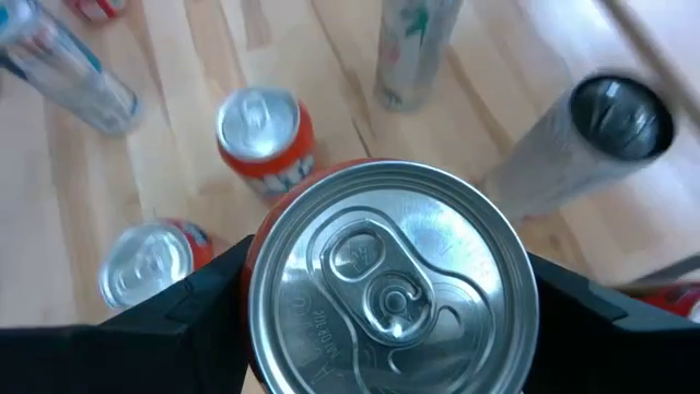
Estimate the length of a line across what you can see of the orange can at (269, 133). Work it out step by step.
Real span ≈ 6.1 cm
Endpoints: (234, 169), (301, 103)
Apparent span = √((301 − 234)² + (169 − 103)²) = 94 px
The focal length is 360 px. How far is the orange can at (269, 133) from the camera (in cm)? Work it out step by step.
Depth = focal length × real span ÷ apparent span = 360 × 6.1 ÷ 94 = 23.4 cm
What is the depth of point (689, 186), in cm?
32.8
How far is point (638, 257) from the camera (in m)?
0.310
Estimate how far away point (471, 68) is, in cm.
37.3
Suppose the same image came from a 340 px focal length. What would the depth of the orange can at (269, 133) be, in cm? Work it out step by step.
Depth = focal length × real span ÷ apparent span = 340 × 6.1 ÷ 94 = 22.1 cm
